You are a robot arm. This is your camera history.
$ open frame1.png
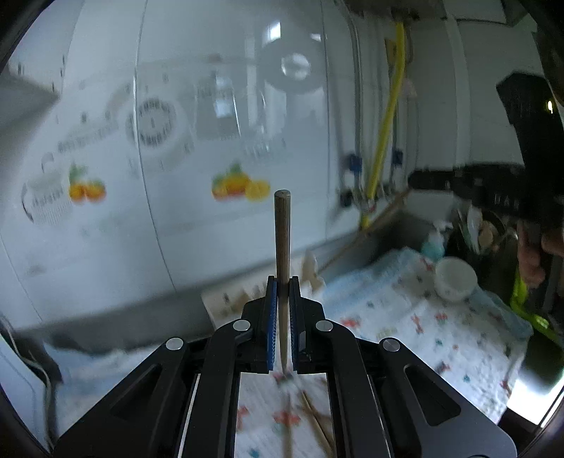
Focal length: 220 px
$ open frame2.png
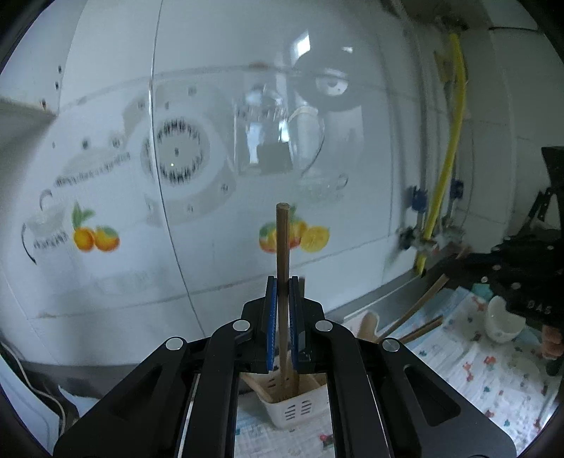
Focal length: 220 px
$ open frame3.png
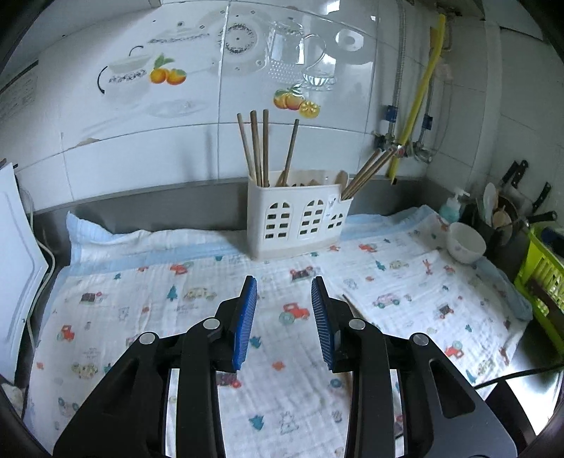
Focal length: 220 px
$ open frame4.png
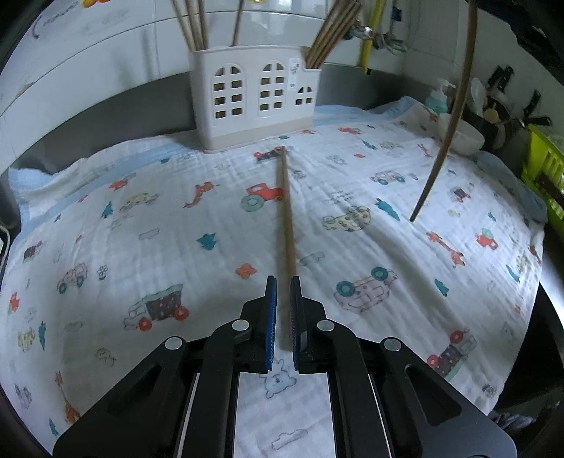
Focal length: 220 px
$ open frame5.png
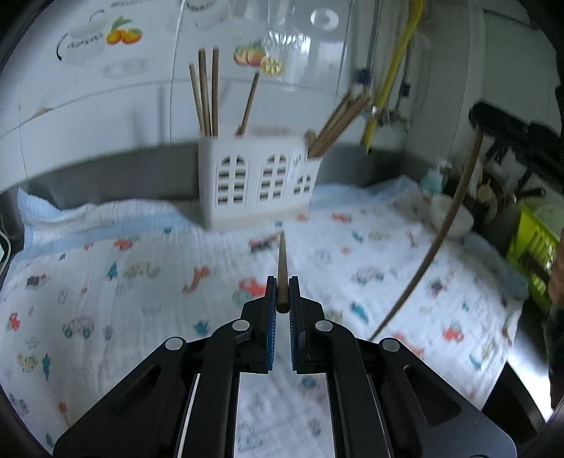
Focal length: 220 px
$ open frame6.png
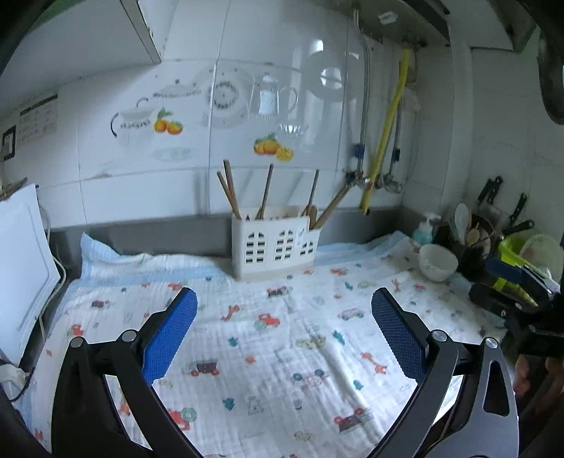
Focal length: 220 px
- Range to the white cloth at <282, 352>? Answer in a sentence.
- The white cloth at <282, 352> has a depth from the camera of 11 in.
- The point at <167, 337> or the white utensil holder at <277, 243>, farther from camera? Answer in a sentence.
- Depth comparison of the point at <167, 337> and the white utensil holder at <277, 243>: the farther is the white utensil holder at <277, 243>.
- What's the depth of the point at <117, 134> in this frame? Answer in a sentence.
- Along the camera's viewing axis, the point at <117, 134> is 13 in out.
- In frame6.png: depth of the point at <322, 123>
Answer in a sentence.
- The point at <322, 123> is at a depth of 20 in.
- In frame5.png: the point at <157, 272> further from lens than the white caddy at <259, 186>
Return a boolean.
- false
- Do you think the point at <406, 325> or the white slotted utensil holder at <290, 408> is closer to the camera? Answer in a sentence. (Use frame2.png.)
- Comparing the point at <406, 325> with the white slotted utensil holder at <290, 408>, the nearer to the camera is the white slotted utensil holder at <290, 408>.
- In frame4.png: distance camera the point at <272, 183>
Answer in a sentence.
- The point at <272, 183> is at a depth of 9 in.
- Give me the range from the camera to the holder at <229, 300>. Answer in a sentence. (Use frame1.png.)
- The holder at <229, 300> sits 12 in from the camera.
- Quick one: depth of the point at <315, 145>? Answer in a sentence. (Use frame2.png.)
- The camera's distance to the point at <315, 145> comes out to 10 in.
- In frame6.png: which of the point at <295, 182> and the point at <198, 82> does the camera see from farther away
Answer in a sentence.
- Of the point at <295, 182> and the point at <198, 82>, the more remote from the camera is the point at <295, 182>.
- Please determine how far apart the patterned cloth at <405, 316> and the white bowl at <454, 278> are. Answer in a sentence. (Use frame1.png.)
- The distance from the patterned cloth at <405, 316> to the white bowl at <454, 278> is 8 in.
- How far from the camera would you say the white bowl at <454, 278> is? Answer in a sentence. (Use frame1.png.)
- The camera is separated from the white bowl at <454, 278> by 17 in.
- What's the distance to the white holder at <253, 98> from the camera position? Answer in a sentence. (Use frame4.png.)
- Along the camera's viewing axis, the white holder at <253, 98> is 10 in out.
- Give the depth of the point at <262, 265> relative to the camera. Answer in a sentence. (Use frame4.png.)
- The distance from the camera to the point at <262, 265> is 6 in.
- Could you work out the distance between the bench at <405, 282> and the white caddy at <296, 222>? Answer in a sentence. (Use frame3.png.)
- Measured in 3D, the distance from the bench at <405, 282> to the white caddy at <296, 222> is 9 in.
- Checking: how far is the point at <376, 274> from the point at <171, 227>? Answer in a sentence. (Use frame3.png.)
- The segment joining the point at <376, 274> and the point at <171, 227> has a length of 16 in.
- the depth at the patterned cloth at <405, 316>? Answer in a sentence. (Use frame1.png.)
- From where the picture was taken, the patterned cloth at <405, 316> is about 15 in away.
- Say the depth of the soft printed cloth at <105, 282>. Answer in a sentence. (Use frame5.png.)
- The z-distance from the camera to the soft printed cloth at <105, 282> is 8 in.
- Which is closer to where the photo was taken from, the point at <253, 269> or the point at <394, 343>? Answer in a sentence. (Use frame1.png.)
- Between the point at <253, 269> and the point at <394, 343>, the lens is nearest to the point at <394, 343>.
